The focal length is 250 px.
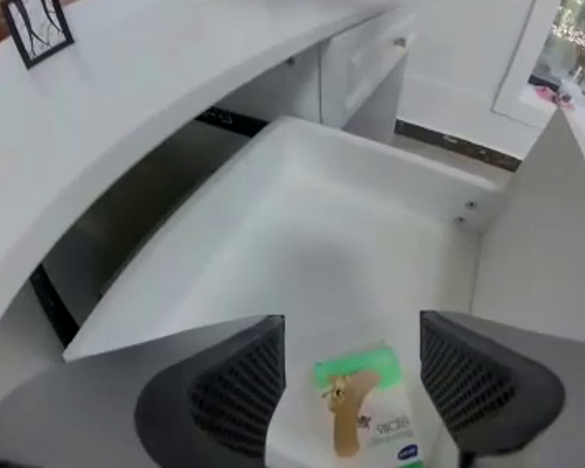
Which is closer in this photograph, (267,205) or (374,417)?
(374,417)

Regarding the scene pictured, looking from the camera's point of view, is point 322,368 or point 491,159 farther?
point 491,159

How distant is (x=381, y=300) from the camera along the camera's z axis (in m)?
0.232

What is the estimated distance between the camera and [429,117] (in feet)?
3.007

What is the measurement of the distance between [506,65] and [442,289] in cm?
97.7

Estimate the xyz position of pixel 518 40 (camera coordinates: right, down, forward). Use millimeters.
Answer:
(769, -669, 469)

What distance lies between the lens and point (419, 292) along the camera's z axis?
0.228 meters

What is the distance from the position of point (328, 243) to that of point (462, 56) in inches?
38.23

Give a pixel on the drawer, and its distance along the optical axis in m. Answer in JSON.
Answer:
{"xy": [317, 211], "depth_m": 0.286}

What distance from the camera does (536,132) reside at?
65.7 centimetres

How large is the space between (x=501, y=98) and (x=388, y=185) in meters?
0.932

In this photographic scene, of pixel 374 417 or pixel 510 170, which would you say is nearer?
pixel 374 417

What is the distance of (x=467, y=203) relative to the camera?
222mm

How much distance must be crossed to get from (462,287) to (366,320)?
0.107 m

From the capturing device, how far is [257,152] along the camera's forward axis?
0.844 ft

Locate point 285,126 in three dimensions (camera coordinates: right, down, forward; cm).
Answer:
(-1.1, -12.2, 27.0)

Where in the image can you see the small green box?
(365, 425)

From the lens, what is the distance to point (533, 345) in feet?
0.143

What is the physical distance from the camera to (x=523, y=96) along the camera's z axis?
2.022ft
